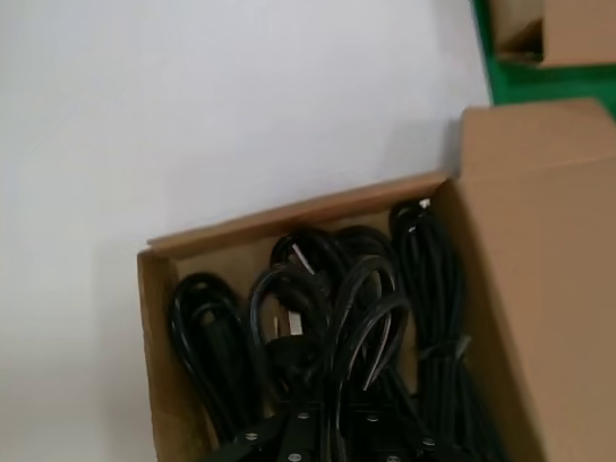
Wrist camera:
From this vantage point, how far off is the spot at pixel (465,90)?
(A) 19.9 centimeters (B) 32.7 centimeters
B
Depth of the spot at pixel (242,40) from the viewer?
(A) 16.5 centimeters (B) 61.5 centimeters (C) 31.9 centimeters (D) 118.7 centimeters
C
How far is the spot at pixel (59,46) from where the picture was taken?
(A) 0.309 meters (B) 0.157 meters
A
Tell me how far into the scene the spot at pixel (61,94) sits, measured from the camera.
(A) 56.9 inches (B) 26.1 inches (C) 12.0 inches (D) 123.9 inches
C
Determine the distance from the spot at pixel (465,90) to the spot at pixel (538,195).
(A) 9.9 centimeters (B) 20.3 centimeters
A
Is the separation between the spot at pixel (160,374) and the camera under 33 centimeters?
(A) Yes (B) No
A
